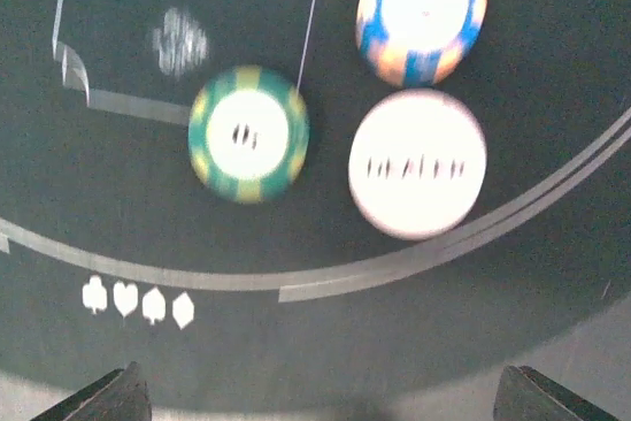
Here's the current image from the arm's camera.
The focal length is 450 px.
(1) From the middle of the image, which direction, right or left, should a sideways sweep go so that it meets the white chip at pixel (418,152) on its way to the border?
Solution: right
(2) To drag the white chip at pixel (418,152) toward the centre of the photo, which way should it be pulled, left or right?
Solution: left
